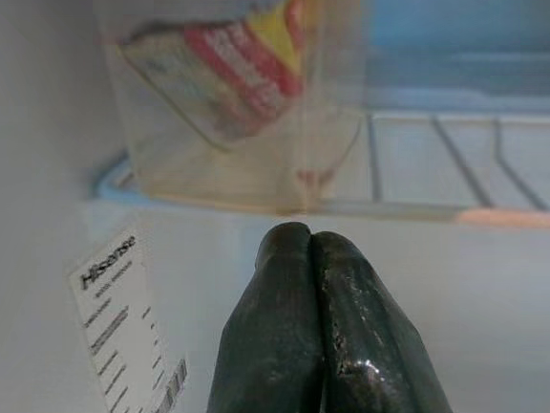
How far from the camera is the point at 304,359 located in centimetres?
5.7

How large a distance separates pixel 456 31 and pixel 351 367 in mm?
299

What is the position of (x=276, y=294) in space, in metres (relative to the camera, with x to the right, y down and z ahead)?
(0.000, 0.015, 0.066)

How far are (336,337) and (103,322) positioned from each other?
0.372ft

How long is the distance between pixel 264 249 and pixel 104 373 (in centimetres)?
10.3

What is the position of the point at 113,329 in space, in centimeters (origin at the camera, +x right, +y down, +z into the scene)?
(-6.3, 4.8, 14.9)

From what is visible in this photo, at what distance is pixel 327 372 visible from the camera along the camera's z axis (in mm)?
59

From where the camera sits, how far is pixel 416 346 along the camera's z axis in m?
0.063

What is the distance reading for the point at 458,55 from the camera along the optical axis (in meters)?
0.284

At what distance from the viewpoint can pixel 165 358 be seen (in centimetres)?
18.7

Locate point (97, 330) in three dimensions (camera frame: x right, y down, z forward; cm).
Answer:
(-6.5, 4.5, 14.1)

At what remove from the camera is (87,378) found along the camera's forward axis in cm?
13.8

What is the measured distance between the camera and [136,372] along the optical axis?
16.6cm

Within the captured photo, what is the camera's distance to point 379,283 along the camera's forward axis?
7.3 centimetres

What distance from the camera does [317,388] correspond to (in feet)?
0.187

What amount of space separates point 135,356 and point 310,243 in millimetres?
119
